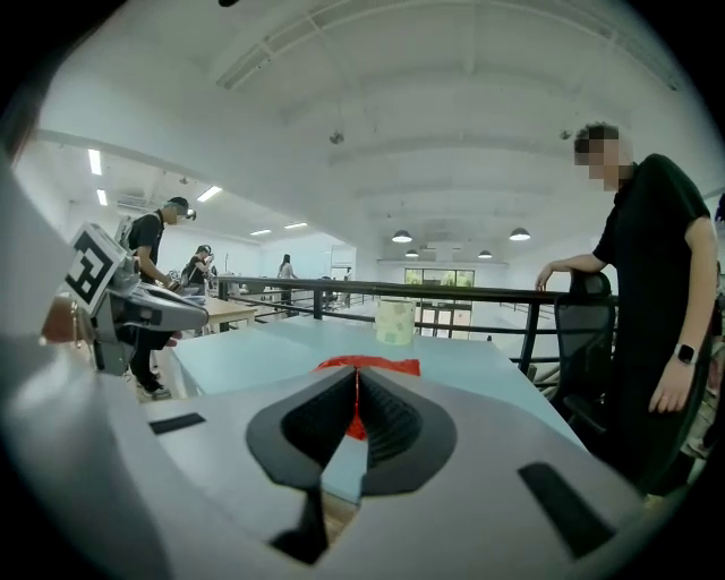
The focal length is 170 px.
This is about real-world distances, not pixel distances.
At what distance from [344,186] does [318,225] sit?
1.51 meters

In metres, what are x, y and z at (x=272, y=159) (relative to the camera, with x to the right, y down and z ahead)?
(-1.391, -1.943, 2.153)

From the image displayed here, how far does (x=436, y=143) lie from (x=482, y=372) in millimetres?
3729

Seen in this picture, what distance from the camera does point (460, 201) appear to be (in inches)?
163.75

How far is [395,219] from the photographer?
5.58 meters

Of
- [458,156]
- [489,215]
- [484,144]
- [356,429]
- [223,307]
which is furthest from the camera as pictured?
[489,215]

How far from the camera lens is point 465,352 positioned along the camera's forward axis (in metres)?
0.60

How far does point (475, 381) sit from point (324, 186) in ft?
13.56

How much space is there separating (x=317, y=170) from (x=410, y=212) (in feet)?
10.61

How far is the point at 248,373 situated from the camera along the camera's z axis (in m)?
0.39

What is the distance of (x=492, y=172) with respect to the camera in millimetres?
2859

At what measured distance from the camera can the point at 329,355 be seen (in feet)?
1.90

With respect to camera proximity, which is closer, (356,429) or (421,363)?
(356,429)

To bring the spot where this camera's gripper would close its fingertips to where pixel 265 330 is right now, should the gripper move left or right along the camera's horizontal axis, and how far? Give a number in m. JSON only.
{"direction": "left", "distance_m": 0.474}

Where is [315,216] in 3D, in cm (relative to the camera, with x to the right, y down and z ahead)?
(-98.3, -142.2, 350.4)

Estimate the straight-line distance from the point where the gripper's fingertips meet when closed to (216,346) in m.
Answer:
0.70

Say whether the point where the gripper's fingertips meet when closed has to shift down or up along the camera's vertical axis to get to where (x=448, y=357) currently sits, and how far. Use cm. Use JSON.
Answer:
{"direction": "down", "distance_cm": 23.5}

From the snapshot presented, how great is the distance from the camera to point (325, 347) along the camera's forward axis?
0.65 metres

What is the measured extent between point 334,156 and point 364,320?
11.983 ft

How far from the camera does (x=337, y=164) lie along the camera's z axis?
3375mm

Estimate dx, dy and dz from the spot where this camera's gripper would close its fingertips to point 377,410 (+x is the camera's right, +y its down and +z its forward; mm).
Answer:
(17, 19, -26)

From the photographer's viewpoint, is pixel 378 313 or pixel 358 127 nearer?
pixel 378 313

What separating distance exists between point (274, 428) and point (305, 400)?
2.1 cm

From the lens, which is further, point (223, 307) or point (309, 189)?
point (309, 189)

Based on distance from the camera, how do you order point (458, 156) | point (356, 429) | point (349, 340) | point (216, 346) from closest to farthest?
point (356, 429) < point (216, 346) < point (349, 340) < point (458, 156)

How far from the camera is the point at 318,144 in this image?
2747 mm

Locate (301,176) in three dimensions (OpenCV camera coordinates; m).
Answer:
(-1.120, -2.025, 2.840)
